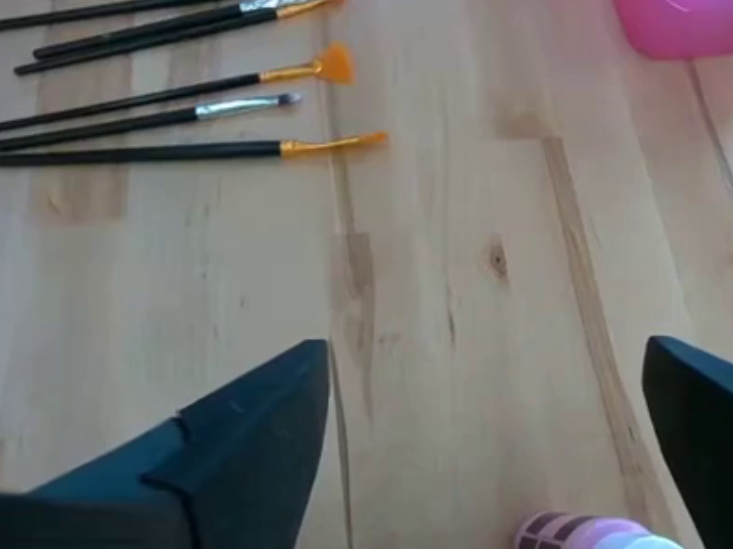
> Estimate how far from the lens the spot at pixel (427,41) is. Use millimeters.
Roughly 334 millimeters.
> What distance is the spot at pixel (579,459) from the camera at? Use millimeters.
It's about 260 millimeters away.
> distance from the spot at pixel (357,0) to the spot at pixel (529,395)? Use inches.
That's roughly 9.3 inches.
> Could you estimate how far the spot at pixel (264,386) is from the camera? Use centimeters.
The depth is 8.7 centimeters.
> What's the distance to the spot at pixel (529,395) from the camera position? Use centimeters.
About 26.9 centimeters.
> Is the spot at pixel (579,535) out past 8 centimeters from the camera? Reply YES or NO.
YES.
